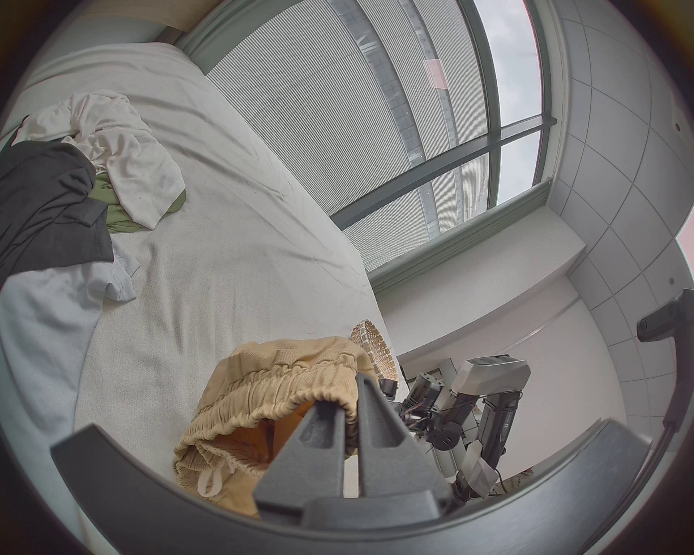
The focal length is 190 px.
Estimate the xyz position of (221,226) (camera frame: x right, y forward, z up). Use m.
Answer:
(-0.263, 0.342, 0.107)

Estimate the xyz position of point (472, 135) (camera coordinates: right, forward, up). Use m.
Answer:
(1.060, 1.135, 1.192)

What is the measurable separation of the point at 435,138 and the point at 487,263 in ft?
4.765

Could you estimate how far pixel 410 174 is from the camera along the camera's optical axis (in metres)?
1.326

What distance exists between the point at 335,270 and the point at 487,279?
1.815 m

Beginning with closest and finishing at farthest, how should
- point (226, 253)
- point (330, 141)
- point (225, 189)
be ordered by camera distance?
point (226, 253), point (225, 189), point (330, 141)

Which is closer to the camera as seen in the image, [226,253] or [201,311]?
[201,311]

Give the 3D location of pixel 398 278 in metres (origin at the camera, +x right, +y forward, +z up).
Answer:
(0.580, 2.039, -0.011)

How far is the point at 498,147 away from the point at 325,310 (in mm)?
1913

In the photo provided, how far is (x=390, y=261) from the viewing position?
6.348 ft

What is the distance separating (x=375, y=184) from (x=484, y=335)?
2.220 m

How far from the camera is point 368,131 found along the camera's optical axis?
103.0 cm

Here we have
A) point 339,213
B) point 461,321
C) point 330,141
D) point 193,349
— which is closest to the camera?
point 193,349

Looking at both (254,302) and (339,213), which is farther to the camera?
(339,213)

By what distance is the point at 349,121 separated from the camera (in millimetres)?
953

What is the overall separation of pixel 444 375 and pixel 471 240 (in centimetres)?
159.3

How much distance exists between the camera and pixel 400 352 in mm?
1905

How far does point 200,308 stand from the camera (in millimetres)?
238

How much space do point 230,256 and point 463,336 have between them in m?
2.492

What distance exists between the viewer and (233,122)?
577 millimetres

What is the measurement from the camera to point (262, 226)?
483mm

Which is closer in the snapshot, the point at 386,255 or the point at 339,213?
the point at 339,213

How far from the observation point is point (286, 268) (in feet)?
1.671
